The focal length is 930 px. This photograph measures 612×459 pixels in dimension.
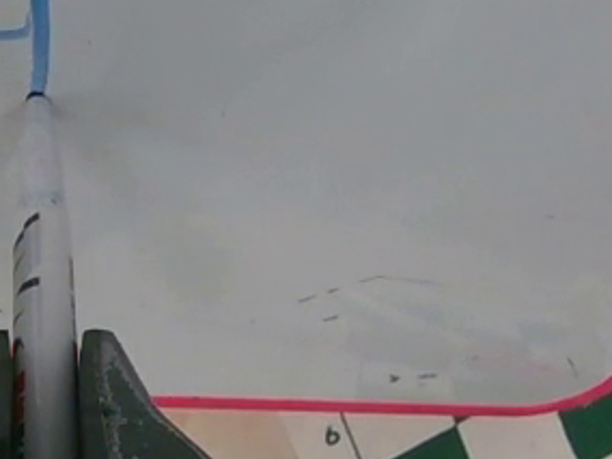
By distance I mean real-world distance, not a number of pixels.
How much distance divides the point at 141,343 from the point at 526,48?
0.412 feet

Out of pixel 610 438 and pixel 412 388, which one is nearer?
pixel 412 388

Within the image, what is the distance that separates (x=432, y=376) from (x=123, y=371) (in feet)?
0.653

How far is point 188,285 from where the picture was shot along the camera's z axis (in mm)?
238

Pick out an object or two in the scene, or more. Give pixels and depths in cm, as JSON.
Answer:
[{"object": "white marker", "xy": [35, 233], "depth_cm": 14.6}]

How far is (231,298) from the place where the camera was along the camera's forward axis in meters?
0.246

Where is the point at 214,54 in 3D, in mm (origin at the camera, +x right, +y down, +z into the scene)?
(-18, -33, 178)

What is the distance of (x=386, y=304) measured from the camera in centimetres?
26.3

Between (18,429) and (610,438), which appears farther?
(610,438)

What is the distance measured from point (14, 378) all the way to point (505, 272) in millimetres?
174

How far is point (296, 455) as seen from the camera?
322 millimetres

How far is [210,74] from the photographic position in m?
0.181

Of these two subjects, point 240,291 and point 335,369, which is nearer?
point 240,291

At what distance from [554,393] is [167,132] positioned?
0.186 m

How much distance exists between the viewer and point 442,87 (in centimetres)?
19.8

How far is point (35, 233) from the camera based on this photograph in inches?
5.74

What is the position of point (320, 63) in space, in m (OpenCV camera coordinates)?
(0.002, -0.032, 0.185)

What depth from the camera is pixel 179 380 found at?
0.905 ft
